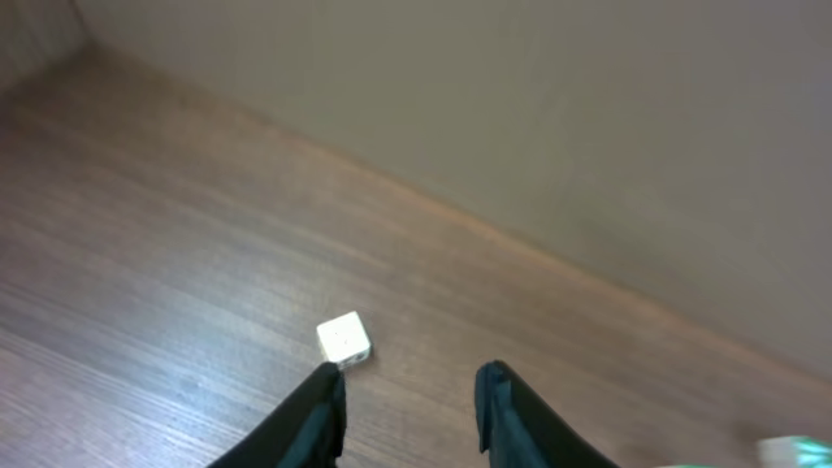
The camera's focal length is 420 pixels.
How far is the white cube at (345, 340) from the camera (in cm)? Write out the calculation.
Physical size: about 3.3 cm
Edge pixels: (322, 350), (365, 332)
Apparent size = sqrt((365 - 322)^2 + (350 - 332)^2) = 47 px
Distance from the camera = focal length * physical size / apparent size = 420 * 3.3 / 47 = 29.5 cm
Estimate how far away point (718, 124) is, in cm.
25.7
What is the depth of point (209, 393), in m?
0.299
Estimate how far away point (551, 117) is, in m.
0.301
